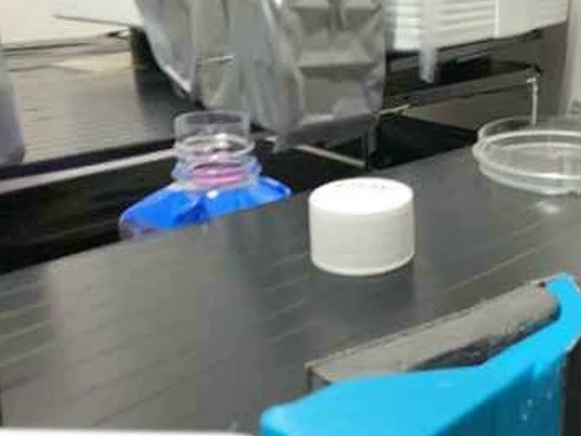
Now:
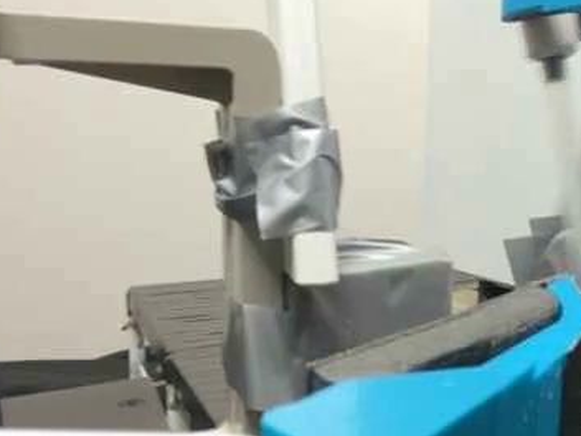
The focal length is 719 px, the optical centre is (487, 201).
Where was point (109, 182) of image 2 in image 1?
out of view
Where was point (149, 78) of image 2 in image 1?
out of view
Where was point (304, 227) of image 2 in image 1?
out of view
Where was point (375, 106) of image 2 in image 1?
out of view
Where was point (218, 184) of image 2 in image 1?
out of view
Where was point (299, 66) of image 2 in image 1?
out of view
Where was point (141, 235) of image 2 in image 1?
out of view
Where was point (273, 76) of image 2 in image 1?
out of view
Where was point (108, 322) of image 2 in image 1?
out of view
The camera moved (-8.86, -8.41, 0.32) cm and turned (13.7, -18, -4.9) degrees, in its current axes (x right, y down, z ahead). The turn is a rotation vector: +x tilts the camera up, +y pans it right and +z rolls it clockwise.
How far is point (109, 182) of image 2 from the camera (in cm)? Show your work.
In image 1: out of view, so can't triangulate
Estimated depth ≈ 99.6 cm
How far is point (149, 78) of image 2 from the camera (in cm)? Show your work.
In image 1: out of view, so can't triangulate
Estimated depth ≈ 34.4 cm
